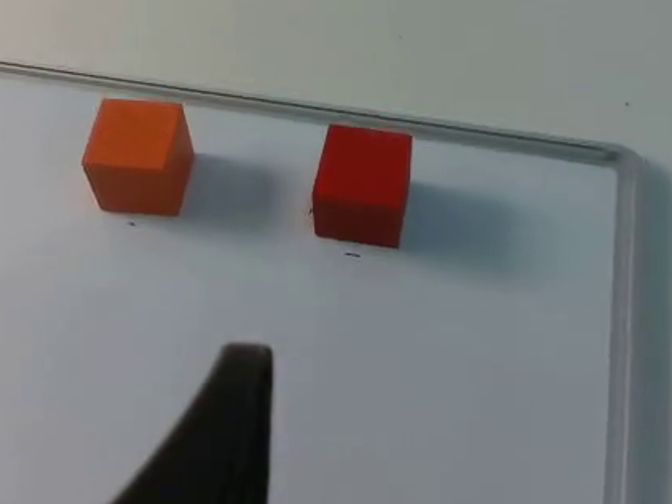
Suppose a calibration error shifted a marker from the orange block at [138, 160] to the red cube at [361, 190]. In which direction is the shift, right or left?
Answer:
right
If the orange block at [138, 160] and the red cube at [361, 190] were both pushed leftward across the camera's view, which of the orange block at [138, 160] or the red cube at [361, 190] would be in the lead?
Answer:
the orange block
